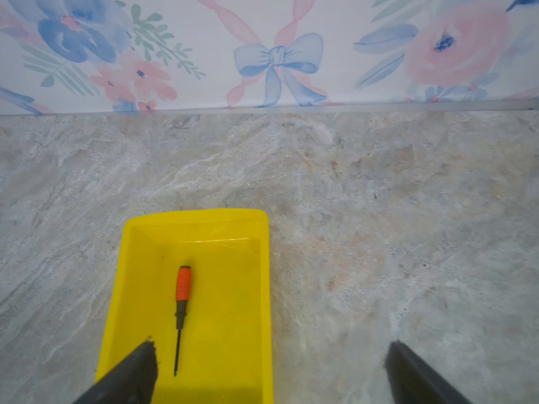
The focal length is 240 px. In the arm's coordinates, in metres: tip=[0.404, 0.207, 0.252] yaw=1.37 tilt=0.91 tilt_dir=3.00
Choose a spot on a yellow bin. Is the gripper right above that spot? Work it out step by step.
Yellow bin: at (217, 396)
Spot straight below the gripper: (286, 342)
Gap right in the image ≈ -0.084 m
Gap up in the image ≈ -0.055 m
Image right, in the arm's axes = (cos(yaw), sin(yaw)) = (cos(1.37), sin(1.37)) = (0.199, 0.980)
Image up, in the arm's axes = (-sin(yaw), cos(yaw)) = (-0.980, 0.199)
Move = gap right × image right + gap up × image up = -0.084 × (0.199, 0.980) + (-0.055) × (-0.980, 0.199) = (0.037, -0.093) m
Target = tip + move = (0.404, 0.207) + (0.037, -0.093) = (0.441, 0.114) m
Length of the move = √(0.037² + (-0.093)²) = 0.100 m
Lined up (within 0.02 m)? 0.100 ≥ 0.02, so no
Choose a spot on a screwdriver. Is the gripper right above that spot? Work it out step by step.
Screwdriver: at (185, 272)
Spot straight below the gripper: (286, 342)
Gap right in the image ≈ -0.135 m
Gap up in the image ≈ 0.084 m
Image right, in the arm's axes = (cos(yaw), sin(yaw)) = (cos(1.37), sin(1.37)) = (0.199, 0.980)
Image up, in the arm's axes = (-sin(yaw), cos(yaw)) = (-0.980, 0.199)
Move = gap right × image right + gap up × image up = -0.135 × (0.199, 0.980) + 0.084 × (-0.980, 0.199) = (-0.109, -0.116) m
Target = tip + move = (0.404, 0.207) + (-0.109, -0.116) = (0.295, 0.091) m
Length of the move = √((-0.109)² + (-0.116)²) = 0.159 m
Lined up (within 0.02 m)? 0.159 ≥ 0.02, so no
